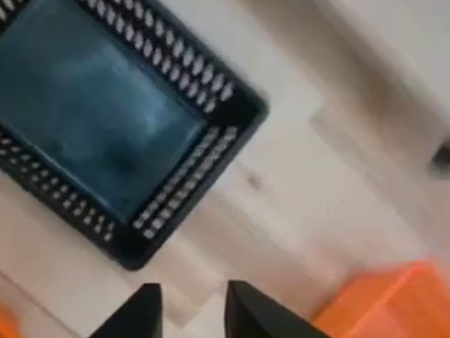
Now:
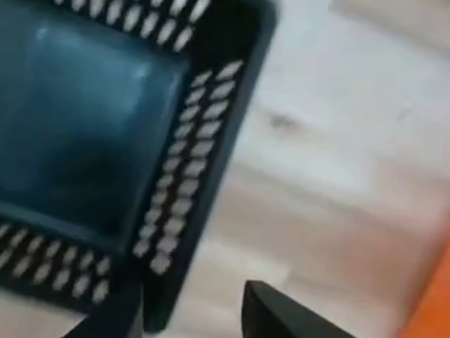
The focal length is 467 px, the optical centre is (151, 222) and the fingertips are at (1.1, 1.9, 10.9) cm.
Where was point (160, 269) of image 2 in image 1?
[148, 236]
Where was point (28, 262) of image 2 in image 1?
[69, 203]
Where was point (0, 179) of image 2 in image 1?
[64, 148]
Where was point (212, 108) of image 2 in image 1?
[211, 154]
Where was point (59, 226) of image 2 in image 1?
[89, 190]
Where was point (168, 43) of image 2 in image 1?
[202, 106]
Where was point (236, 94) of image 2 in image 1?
[228, 151]
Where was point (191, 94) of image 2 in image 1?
[202, 143]
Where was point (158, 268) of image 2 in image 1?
[148, 236]
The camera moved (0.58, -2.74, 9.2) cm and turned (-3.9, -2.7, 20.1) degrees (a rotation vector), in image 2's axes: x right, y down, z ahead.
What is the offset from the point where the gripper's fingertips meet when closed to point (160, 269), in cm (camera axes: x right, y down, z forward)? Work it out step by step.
Match in image 1: (148, 236)
Lens distortion: small
With the camera's turn undone = (148, 236) rotated by (3.9, 2.7, -20.1) degrees = (169, 201)
Disparity in y = 201 - 269 = -68 px
Pixels from centre = 201 - 222 = -21 px
Depth = (focal length × move down - pixels from centre × move ahead) / disparity = (467 × (-2.74) - (-21) × 9.2) / (-68) = (-1279.58 - (-193.2)) / (-68) = -1086.38 / (-68) = 16.0 cm
Right of the camera = (x - centre x) × depth / focal length = (160 - 151) × 16.0 / 467 = 0.3 cm
Down from the camera = (y - centre y) × depth / focal length = (269 - 222) × 16.0 / 467 = 1.6 cm
From the fingertips = (right, down, depth) - fingertips = (0.3, 1.6, 16.0) - (1.1, 1.9, 10.9) = (-0.8, -0.3, 5.1) cm
Between the fingers? no
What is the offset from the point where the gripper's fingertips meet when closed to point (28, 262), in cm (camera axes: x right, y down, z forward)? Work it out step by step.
Match in image 1: (69, 203)
Lens distortion: small
With the camera's turn undone = (69, 203) rotated by (3.9, 2.7, -20.1) degrees = (84, 197)
Disparity in y = 197 - 262 = -65 px
Pixels from centre = 197 - 222 = -25 px
Depth = (focal length × move down - pixels from centre × move ahead) / disparity = (467 × (-2.74) - (-25) × 9.2) / (-65) = (-1279.58 - (-230)) / (-65) = -1049.58 / (-65) = 16.1 cm
Right of the camera = (x - centre x) × depth / focal length = (28 - 151) × 16.1 / 467 = -4.2 cm
Down from the camera = (y - centre y) × depth / focal length = (262 - 222) × 16.1 / 467 = 1.4 cm
From the fingertips = (right, down, depth) - fingertips = (-4.2, 1.4, 16.1) - (1.1, 1.9, 10.9) = (-5.3, -0.5, 5.2) cm
Between the fingers? no
